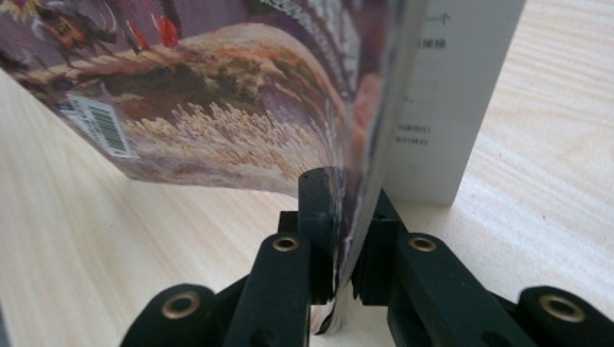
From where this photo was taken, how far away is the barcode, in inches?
5.9 in
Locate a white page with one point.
<445, 109>
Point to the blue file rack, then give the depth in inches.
no blue file rack visible
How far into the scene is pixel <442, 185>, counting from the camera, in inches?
5.0 in
